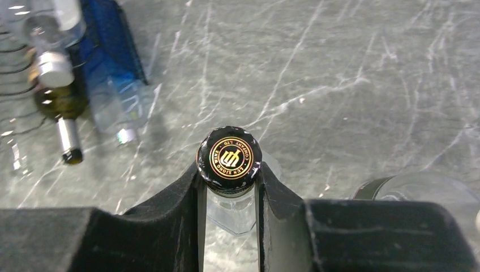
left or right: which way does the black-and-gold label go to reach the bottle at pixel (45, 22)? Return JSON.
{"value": "left"}
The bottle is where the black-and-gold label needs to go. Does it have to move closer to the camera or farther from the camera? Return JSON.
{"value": "farther"}
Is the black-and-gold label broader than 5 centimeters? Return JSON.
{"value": false}
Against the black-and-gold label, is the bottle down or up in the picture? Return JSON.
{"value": "up"}
